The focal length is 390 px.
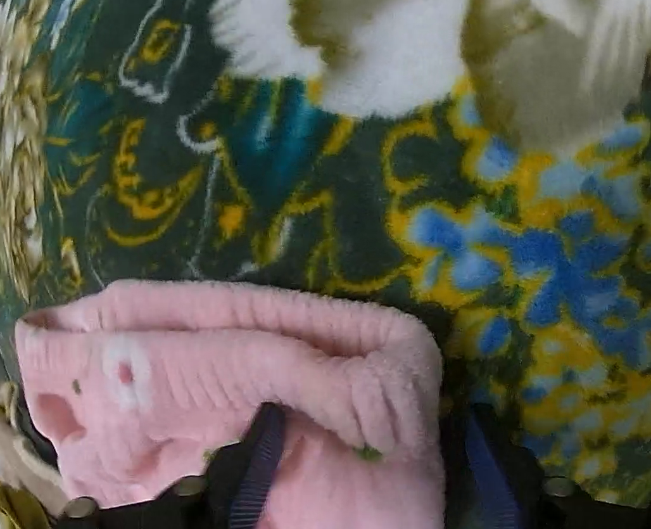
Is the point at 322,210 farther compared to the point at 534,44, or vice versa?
the point at 322,210

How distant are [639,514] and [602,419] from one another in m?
0.038

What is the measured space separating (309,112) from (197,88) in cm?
4.9

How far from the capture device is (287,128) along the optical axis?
0.110m

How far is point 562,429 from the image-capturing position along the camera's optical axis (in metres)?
0.092

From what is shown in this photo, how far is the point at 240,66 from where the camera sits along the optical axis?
0.113 meters

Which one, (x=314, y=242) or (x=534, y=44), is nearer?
(x=534, y=44)

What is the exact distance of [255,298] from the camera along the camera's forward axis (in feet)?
0.398

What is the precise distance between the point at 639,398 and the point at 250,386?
0.381ft

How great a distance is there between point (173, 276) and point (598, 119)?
153 mm

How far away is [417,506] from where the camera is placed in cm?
9.7

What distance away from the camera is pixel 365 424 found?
0.095 metres

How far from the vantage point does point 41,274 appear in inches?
9.65

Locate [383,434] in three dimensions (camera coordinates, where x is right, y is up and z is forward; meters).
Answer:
(0.015, -0.044, 0.094)

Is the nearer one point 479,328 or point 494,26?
point 494,26

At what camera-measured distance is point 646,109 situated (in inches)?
2.54

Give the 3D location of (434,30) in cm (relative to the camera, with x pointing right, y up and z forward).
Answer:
(2.6, 6.1, 8.4)

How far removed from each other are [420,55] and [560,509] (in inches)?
4.34

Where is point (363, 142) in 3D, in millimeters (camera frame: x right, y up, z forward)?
(9, 33, 101)

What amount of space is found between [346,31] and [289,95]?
0.082ft

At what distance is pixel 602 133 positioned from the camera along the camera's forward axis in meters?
0.072
